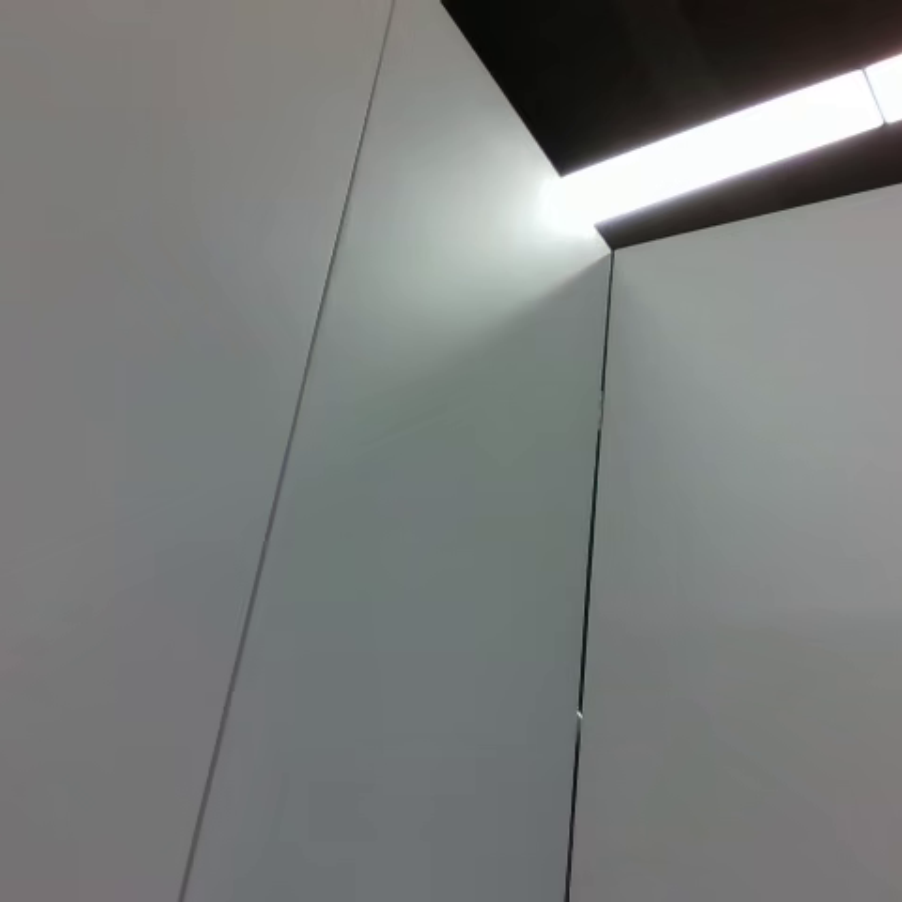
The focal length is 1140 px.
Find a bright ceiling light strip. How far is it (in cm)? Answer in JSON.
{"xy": [730, 134], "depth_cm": 315.1}
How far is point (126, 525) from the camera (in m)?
0.590
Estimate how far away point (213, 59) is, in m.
0.724
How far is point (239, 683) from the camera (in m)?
0.637
